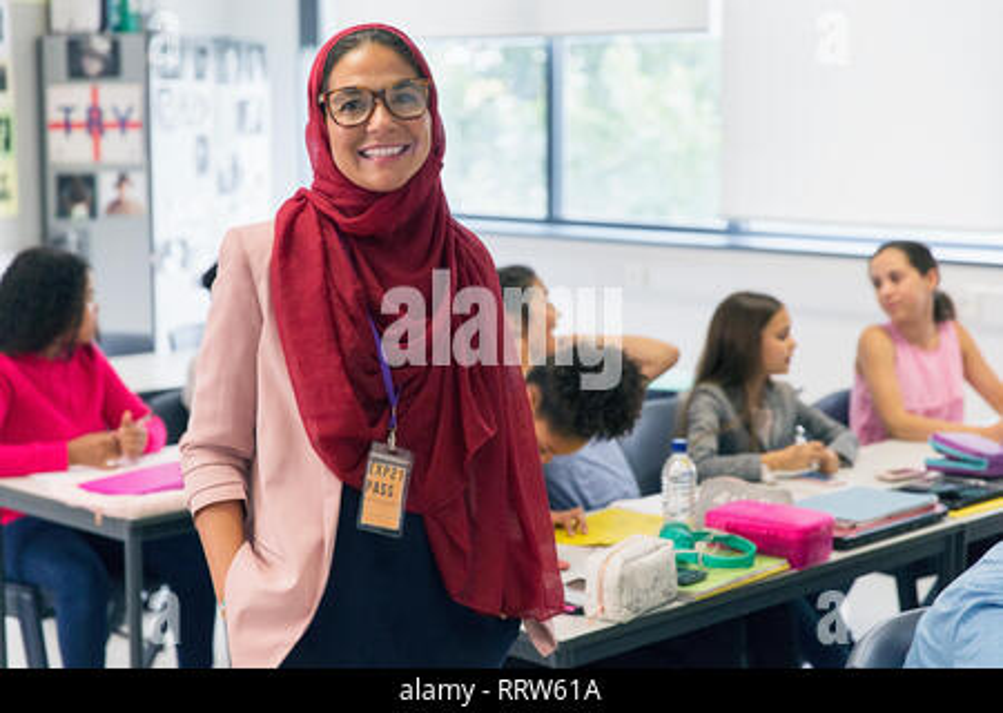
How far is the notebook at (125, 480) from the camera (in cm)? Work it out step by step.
Endpoints: (80, 488), (182, 472)
True size ≈ 24.5 cm
Size in the image = √((182 − 80)² + (488 − 472)²) = 103 px
Focal length ≈ 1470 px
Depth = focal length × true size / size in the image = 1470 × 24.5 / 103 = 349.7 cm
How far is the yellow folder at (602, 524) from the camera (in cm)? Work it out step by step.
Endpoints: (556, 540), (660, 516)
True size ≈ 23.0 cm
Size in the image = √((660 − 556)² + (540 − 516)²) = 107 px
Depth = focal length × true size / size in the image = 1470 × 23.0 / 107 = 316.0 cm
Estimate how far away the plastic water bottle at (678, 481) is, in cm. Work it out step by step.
Endpoints: (681, 438), (676, 523)
True size ≈ 19.6 cm
Size in the image = √((681 − 676)² + (523 − 438)²) = 85 px
Depth = focal length × true size / size in the image = 1470 × 19.6 / 85 = 339.0 cm
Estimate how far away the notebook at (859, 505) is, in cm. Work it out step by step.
Endpoints: (797, 503), (938, 503)
True size ≈ 32.4 cm
Size in the image = 938 − 797 = 141 px
Depth = focal length × true size / size in the image = 1470 × 32.4 / 141 = 337.8 cm
